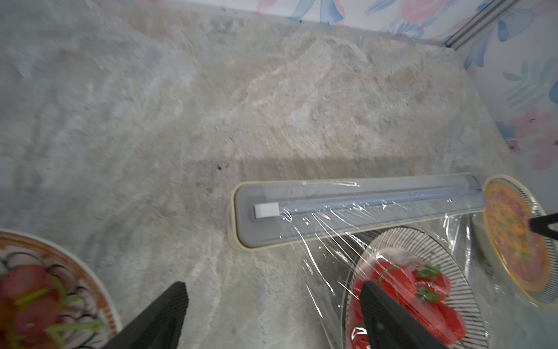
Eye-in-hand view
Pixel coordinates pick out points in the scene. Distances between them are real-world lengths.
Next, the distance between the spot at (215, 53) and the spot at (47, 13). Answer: 17.3 cm
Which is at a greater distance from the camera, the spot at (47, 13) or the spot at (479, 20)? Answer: The spot at (479, 20)
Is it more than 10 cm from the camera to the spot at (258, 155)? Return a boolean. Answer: True
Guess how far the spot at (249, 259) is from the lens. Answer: 20.4 cm
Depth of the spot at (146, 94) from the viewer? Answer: 22.0 cm
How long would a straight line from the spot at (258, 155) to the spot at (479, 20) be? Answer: 72.2 cm
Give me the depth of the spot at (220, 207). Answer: 21.0 cm
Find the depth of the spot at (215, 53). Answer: 26.7 cm
